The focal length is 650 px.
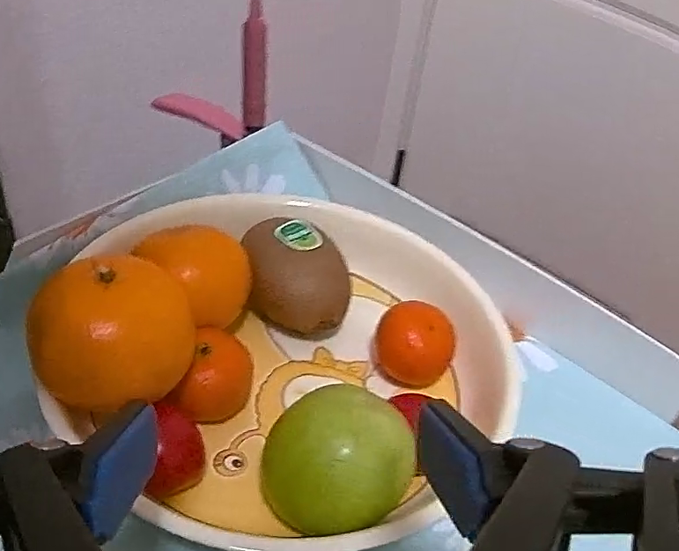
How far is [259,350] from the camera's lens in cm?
29.7

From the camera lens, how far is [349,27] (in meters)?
1.169

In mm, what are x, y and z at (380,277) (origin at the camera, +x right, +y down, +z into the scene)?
(21, 1, 340)

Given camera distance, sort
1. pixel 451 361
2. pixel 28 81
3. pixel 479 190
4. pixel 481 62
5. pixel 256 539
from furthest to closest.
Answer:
1. pixel 479 190
2. pixel 481 62
3. pixel 28 81
4. pixel 451 361
5. pixel 256 539

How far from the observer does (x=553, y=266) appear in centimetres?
131.7

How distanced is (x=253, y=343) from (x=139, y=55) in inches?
26.41

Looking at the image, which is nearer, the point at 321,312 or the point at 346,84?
the point at 321,312

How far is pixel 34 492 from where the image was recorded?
77 millimetres

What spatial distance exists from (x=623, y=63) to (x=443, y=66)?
14.98 inches

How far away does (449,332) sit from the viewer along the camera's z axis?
286 millimetres

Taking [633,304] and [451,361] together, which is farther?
[633,304]

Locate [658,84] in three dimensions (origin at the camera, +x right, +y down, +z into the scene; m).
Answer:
(0.559, -0.325, 1.012)

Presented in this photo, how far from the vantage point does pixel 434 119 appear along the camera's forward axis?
1352 mm

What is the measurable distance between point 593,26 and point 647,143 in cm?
22.8

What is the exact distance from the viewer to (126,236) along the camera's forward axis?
303mm

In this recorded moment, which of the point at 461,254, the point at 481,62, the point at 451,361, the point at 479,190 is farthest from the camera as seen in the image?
the point at 479,190

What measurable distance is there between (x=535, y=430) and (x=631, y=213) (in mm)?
993

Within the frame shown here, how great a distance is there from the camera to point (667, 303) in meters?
1.174

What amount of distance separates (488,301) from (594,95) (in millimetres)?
955

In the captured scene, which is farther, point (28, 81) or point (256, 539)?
point (28, 81)

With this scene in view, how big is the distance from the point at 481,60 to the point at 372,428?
44.84 inches

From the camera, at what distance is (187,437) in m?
0.225

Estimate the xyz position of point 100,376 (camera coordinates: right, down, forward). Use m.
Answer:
(-0.078, 0.034, 0.204)
